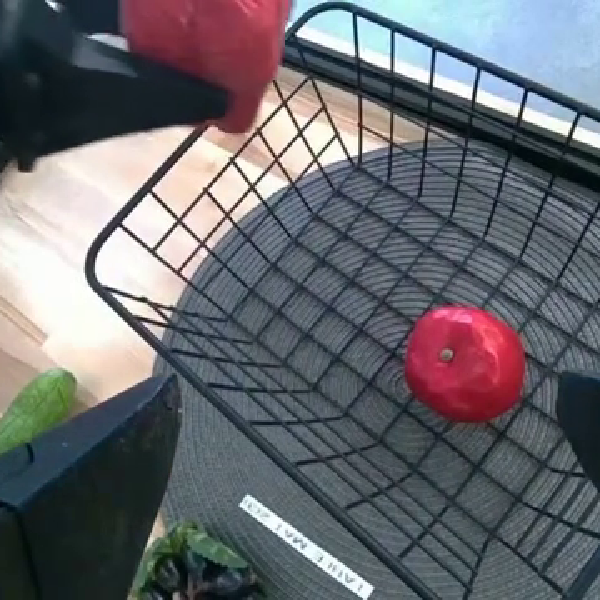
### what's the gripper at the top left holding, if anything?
A red, rounded object

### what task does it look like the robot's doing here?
Putting produce in a wire basket

### width of the thing at <462, 362>? Say it as you would aloud.
Seven centimetres

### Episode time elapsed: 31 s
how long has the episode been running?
It has been running for 31 s.

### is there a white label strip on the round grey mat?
Yes, there is

